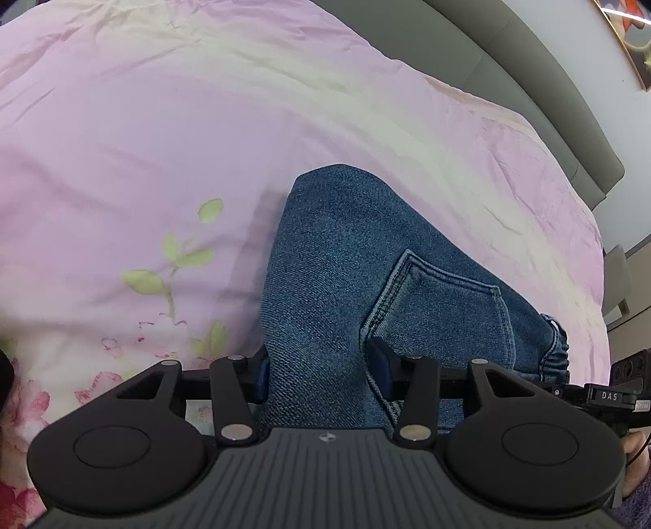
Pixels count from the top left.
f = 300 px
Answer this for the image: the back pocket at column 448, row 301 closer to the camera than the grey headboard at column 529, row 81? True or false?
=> true
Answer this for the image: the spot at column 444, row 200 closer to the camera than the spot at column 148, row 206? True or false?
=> false
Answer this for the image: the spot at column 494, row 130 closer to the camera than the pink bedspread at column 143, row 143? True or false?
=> false
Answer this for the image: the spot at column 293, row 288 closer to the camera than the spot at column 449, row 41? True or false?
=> true
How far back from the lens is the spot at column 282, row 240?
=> 6.5 in
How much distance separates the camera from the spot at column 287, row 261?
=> 6.1 in
